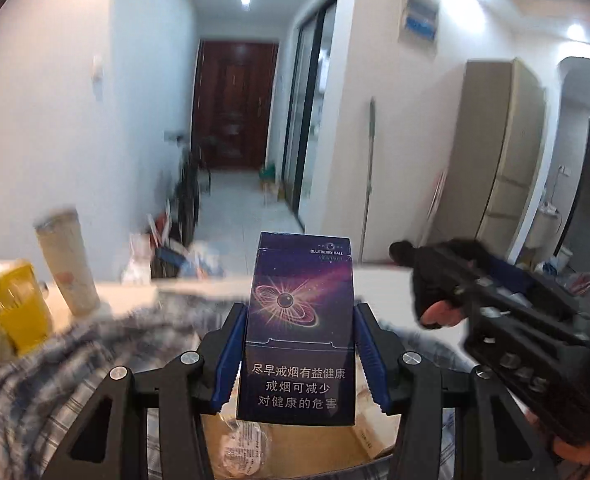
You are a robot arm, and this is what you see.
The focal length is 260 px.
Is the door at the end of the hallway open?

No, the door is closed.

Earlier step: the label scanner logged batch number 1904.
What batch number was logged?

The batch number logged was 1904.

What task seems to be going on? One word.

Packing

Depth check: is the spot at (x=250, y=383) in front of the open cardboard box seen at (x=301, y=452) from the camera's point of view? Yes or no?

Yes.

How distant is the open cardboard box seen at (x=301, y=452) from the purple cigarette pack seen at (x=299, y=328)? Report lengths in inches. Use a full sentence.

The distance separating the purple cigarette pack seen at (x=299, y=328) and the open cardboard box seen at (x=301, y=452) is roughly 8.2 inches.

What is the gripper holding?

A dark purple cigarette pack

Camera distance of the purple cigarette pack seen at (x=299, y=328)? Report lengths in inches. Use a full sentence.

In this image, the depth of the purple cigarette pack seen at (x=299, y=328) is roughly 4.2 inches.

